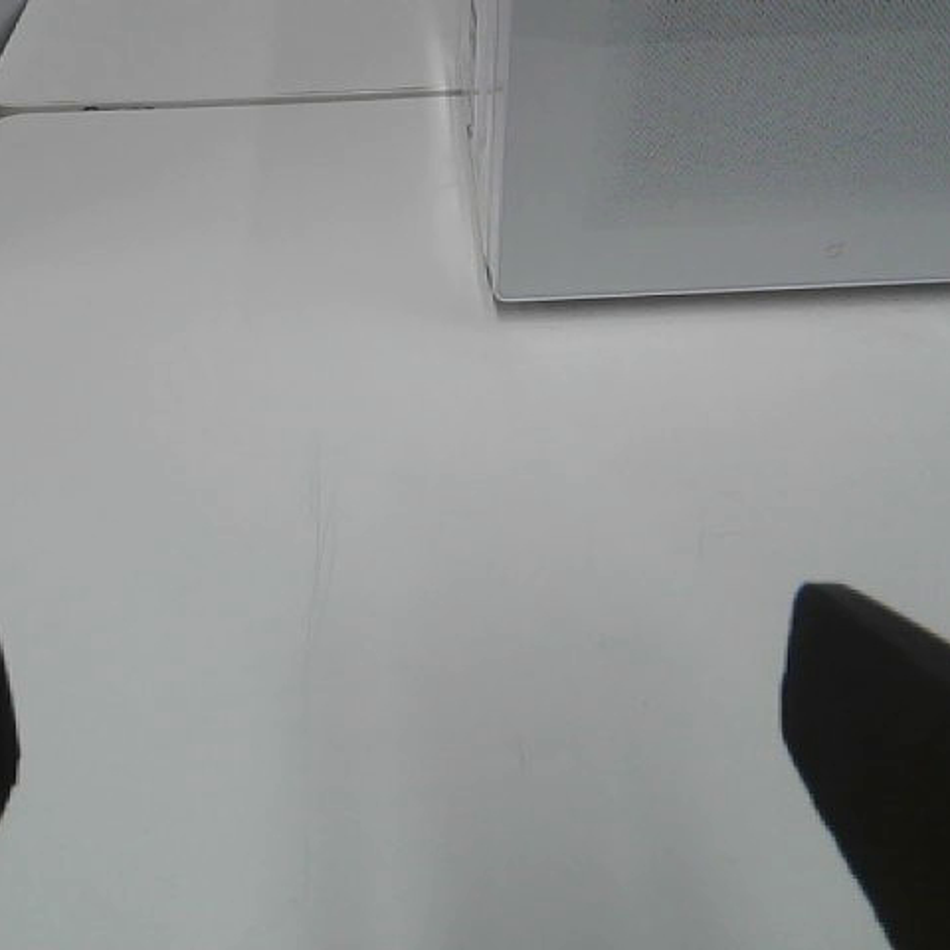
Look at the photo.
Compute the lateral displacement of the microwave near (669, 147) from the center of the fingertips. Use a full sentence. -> I need to move sideways to line up with the microwave near (669, 147), and the move is 13.0 centimeters to the right.
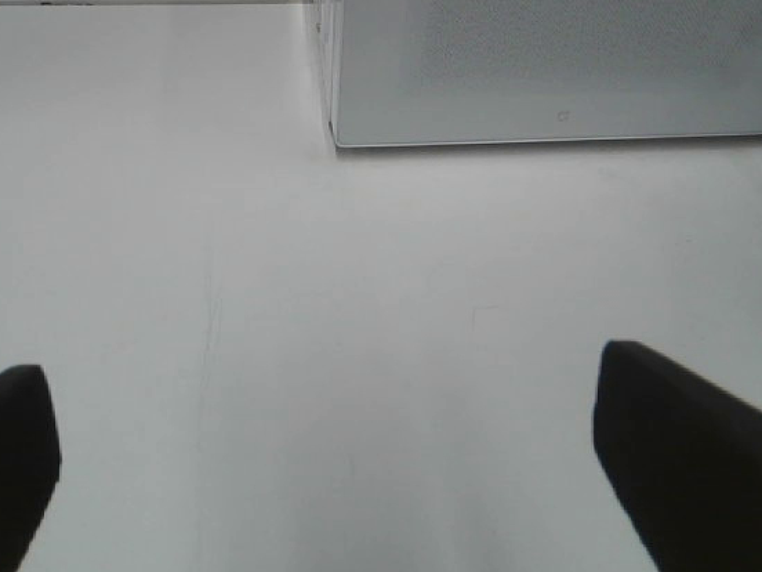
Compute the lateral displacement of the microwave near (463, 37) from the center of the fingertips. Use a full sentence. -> I need to move sideways to line up with the microwave near (463, 37), and the move is 9.7 centimeters to the right.
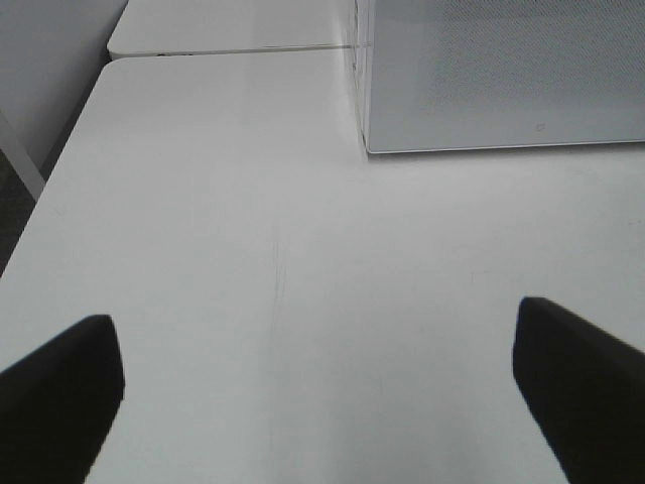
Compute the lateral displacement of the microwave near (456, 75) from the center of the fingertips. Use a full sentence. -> I need to move sideways to line up with the microwave near (456, 75), and the move is 13.0 centimeters to the right.
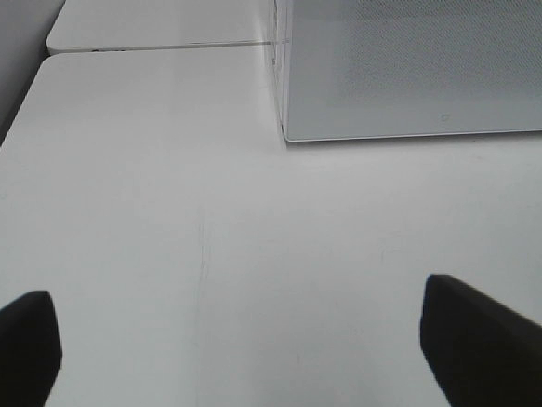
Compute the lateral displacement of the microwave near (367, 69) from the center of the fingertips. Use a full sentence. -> I need to move sideways to line up with the microwave near (367, 69), and the move is 13.0 centimeters to the right.
